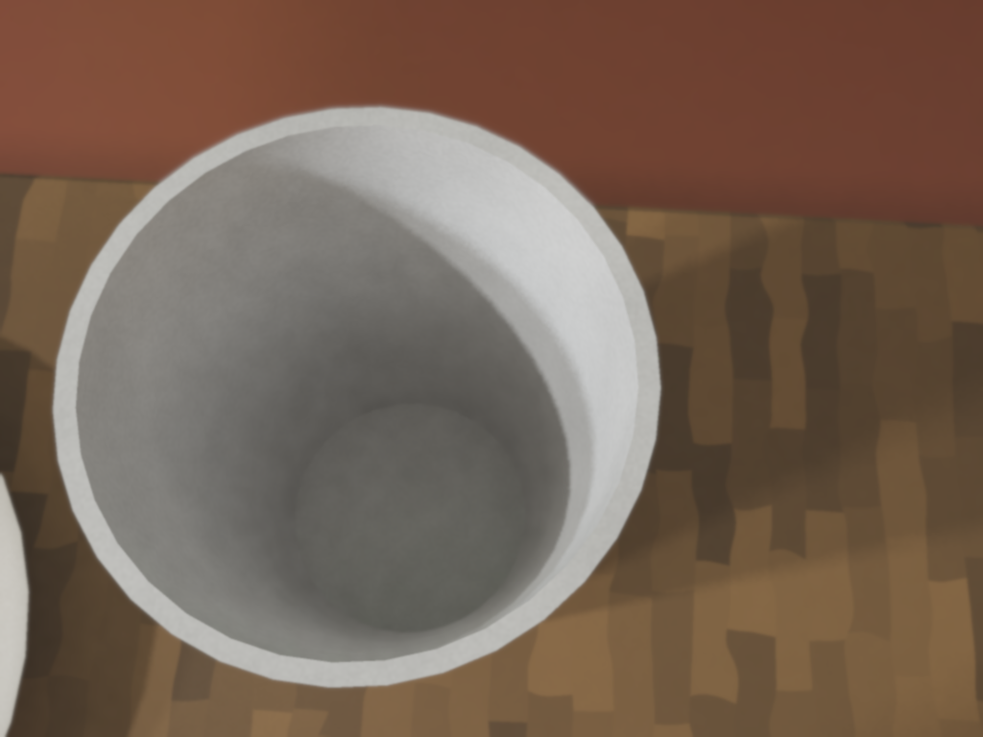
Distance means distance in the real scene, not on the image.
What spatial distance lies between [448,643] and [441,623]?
0.104m

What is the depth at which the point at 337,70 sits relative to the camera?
1.046m

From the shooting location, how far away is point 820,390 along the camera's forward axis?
26.9 centimetres

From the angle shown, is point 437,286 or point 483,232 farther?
point 437,286

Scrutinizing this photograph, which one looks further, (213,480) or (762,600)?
(762,600)

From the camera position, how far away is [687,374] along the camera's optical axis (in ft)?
0.886

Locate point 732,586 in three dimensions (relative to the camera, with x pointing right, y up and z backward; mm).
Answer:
(54, -49, -255)

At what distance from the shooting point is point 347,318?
0.221m

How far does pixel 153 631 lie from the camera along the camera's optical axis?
252 millimetres

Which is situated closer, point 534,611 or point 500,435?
point 534,611

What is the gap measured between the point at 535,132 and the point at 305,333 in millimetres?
837

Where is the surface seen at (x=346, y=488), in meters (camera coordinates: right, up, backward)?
(-0.033, -0.027, -0.258)

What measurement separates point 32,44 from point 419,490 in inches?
37.52

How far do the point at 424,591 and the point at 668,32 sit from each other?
902 mm

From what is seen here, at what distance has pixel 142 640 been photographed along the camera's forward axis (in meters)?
0.252

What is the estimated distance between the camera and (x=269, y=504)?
0.779ft

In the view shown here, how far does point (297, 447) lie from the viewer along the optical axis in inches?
9.78
